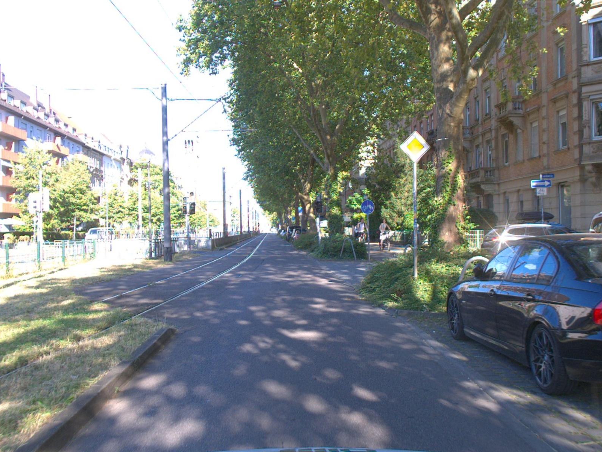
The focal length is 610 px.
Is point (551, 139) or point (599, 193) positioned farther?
point (551, 139)

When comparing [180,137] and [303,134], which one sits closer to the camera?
[180,137]

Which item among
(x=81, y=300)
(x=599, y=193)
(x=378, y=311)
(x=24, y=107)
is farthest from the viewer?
(x=24, y=107)

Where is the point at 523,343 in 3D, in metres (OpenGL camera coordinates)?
(2.29, -1.16, -6.30)

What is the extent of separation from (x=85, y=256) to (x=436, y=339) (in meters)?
22.0

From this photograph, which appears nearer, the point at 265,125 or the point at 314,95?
the point at 314,95

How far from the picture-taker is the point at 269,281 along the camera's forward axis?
61.1ft

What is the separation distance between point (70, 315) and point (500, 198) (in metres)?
35.4

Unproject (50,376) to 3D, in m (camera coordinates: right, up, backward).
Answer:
(-2.64, -1.51, -6.38)

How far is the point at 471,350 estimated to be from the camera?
7832mm

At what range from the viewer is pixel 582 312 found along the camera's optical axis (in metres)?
5.27

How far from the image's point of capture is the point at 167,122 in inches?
1080

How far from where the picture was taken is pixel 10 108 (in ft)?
242

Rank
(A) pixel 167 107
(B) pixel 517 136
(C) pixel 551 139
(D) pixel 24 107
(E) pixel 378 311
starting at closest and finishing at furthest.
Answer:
(E) pixel 378 311 < (A) pixel 167 107 < (C) pixel 551 139 < (B) pixel 517 136 < (D) pixel 24 107

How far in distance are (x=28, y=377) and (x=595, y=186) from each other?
96.2ft

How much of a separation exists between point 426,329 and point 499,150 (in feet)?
113

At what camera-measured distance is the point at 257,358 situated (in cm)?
734

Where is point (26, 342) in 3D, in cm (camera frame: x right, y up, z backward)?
(-375, -152, -826)

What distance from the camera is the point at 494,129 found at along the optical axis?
4164 centimetres

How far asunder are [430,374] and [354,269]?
16881 mm

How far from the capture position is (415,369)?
674 centimetres

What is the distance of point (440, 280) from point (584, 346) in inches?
247

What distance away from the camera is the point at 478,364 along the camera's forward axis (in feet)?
23.1
